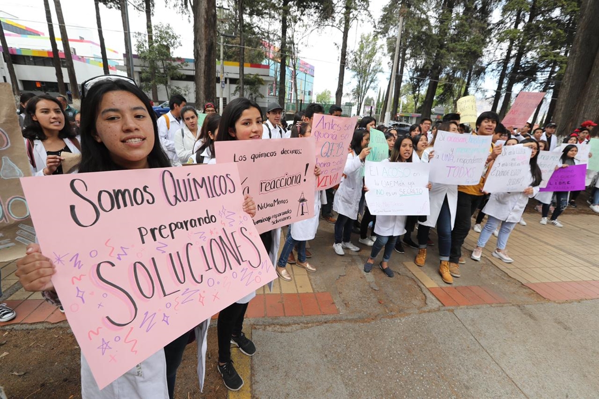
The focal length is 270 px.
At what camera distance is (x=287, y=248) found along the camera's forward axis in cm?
327

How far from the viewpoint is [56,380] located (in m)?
1.86

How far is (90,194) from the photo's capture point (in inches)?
37.9

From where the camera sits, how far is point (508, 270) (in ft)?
12.6

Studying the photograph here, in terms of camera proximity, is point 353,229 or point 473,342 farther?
point 353,229

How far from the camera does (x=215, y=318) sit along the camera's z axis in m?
2.50

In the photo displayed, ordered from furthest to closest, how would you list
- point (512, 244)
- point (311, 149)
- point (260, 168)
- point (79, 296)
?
point (512, 244) → point (311, 149) → point (260, 168) → point (79, 296)

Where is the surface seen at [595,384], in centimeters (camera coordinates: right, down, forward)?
(233, 146, 212)

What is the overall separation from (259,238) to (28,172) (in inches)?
59.8

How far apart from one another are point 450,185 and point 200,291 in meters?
3.24

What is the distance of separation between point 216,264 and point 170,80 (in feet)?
109

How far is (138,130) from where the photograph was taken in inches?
43.1

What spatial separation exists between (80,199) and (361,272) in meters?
3.14

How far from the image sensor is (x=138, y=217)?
1059 millimetres

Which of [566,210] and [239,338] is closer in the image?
[239,338]

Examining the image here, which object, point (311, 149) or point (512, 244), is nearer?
point (311, 149)

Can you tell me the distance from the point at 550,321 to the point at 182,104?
615cm

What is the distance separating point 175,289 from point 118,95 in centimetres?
81

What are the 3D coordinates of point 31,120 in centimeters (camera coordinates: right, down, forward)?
(-231, -68, 232)

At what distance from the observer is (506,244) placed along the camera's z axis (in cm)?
469

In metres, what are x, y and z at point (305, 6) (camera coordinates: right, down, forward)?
(0.49, -15.87, 22.19)

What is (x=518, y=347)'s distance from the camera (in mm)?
2430

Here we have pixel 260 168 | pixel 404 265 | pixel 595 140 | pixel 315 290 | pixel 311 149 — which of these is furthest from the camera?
pixel 595 140
